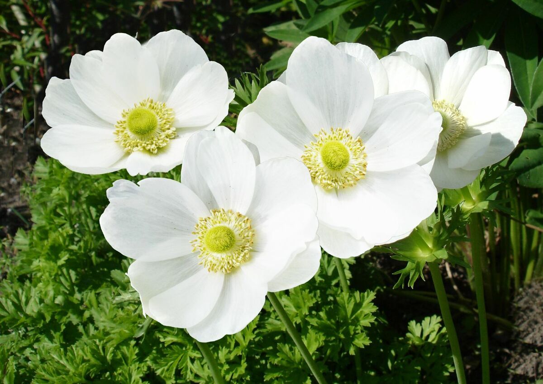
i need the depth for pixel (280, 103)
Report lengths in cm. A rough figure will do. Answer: ~29 cm
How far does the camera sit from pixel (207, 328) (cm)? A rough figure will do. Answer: ~27 cm
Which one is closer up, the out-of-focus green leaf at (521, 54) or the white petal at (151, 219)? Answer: the white petal
